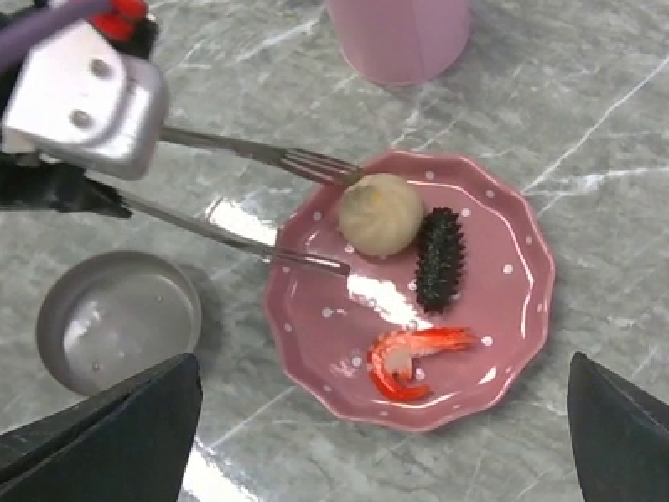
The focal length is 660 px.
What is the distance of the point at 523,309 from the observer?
42.6 centimetres

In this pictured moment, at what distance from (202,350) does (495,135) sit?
266mm

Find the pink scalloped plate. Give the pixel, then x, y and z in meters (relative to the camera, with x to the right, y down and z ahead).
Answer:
[508, 329], at (0.115, 0.052, 0.425)

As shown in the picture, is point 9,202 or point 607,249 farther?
point 607,249

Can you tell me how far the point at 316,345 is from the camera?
0.454 m

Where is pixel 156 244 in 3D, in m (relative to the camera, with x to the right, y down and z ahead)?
(-0.135, -0.004, 0.524)

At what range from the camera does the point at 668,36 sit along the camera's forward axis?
481 millimetres

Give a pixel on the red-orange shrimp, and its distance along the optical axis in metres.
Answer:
(386, 351), 0.431 metres

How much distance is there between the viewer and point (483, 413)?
1.379 ft

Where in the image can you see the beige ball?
(381,214)

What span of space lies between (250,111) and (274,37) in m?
0.070

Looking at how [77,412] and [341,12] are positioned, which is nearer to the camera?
[77,412]

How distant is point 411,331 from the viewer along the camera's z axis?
432 millimetres

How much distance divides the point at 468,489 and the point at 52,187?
294 mm

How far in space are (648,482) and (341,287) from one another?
37.4 cm

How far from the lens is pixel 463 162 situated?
460 mm

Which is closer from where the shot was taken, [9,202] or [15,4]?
[9,202]

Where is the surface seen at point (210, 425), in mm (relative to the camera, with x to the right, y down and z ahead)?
(-86, 122, 463)

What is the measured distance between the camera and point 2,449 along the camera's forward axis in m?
0.095

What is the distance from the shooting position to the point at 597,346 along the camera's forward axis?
1.368ft
